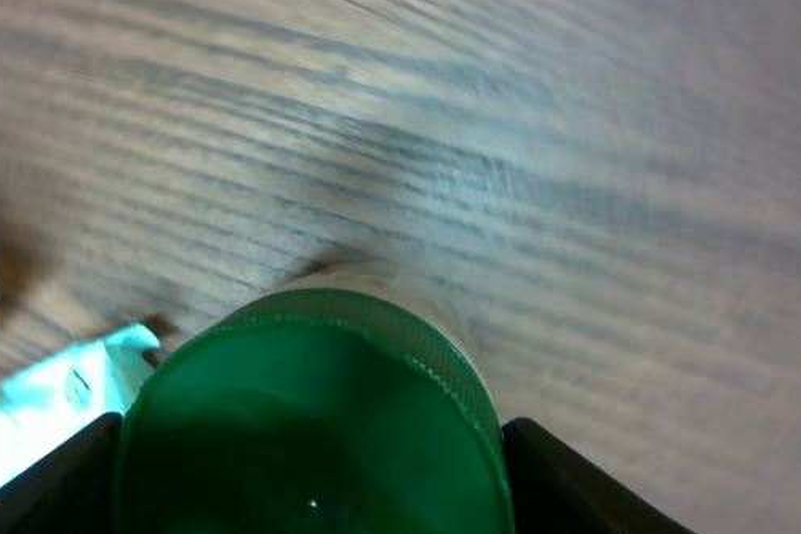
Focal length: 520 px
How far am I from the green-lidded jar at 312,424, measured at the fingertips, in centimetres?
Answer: Estimated at 2.4 centimetres.
